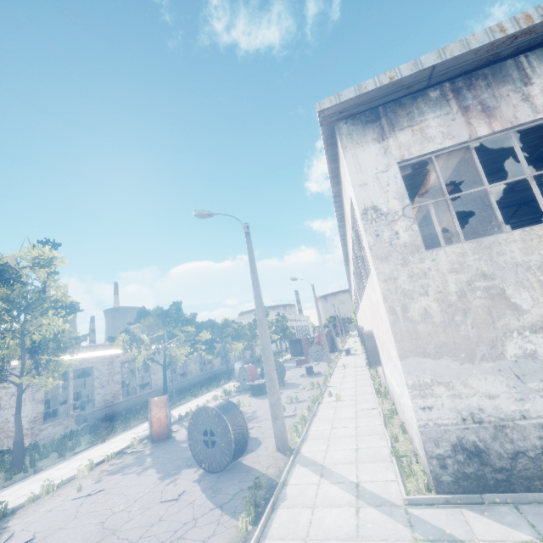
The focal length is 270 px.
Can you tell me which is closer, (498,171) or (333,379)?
(498,171)

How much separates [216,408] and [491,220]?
2200 centimetres

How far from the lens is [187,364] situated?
33125 mm

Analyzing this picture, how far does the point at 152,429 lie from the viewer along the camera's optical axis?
499 inches

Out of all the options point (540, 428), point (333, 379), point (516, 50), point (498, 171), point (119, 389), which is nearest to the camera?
point (540, 428)

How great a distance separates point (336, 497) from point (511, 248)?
7.27 metres

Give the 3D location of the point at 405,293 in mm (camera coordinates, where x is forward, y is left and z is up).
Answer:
(6875, -3405, -548)

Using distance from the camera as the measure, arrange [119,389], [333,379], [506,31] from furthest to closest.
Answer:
[119,389] > [333,379] > [506,31]

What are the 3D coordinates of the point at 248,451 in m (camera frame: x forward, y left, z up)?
(10.26, 0.88, -6.81)

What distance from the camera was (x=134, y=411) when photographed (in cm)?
2052

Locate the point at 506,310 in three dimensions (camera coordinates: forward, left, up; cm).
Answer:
(620, -538, -90)

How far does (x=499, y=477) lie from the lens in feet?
18.8

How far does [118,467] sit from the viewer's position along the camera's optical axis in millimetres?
11078

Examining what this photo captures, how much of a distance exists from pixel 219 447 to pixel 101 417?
44.1 feet

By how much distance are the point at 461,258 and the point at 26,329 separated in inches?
816

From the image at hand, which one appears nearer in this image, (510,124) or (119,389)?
(510,124)

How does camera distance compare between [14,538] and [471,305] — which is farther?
[14,538]

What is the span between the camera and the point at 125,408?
64.4 ft

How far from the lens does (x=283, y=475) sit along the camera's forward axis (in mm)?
7754

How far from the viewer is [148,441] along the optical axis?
45.3 ft

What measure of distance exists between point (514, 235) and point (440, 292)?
2.12 meters

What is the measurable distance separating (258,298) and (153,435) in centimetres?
842

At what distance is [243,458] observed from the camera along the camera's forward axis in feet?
31.9
